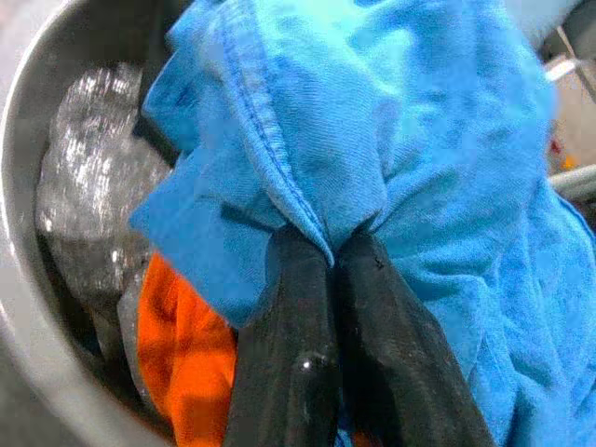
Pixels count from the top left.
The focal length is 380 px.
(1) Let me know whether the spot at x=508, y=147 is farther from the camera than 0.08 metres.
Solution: yes
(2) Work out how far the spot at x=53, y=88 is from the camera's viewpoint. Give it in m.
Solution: It's 0.185 metres away.
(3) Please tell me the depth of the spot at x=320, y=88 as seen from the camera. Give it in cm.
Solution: Close to 8.5 centimetres.
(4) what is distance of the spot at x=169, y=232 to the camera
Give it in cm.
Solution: Around 12.4 centimetres.
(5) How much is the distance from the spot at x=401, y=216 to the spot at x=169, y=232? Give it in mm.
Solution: My estimate is 74 millimetres.
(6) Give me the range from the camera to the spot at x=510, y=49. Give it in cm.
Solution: Looks like 11.4 centimetres.
